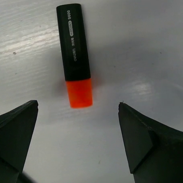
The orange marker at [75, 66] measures 0.03 metres across.
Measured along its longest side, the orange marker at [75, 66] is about 0.10 metres.
